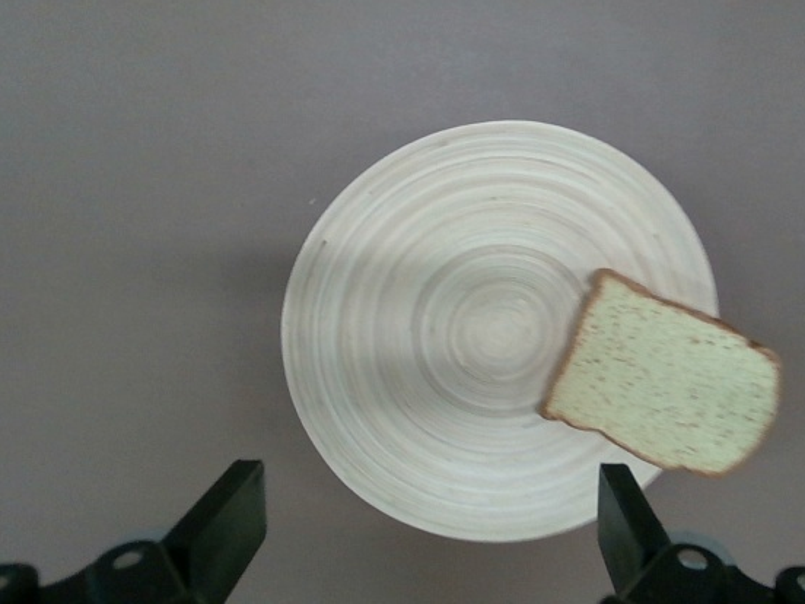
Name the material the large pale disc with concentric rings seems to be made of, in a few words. whitewashed wood or bamboo
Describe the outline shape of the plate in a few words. round
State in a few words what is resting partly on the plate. a slice of bread
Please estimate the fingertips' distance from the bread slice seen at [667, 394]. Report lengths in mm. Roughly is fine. Roughly 268 mm.
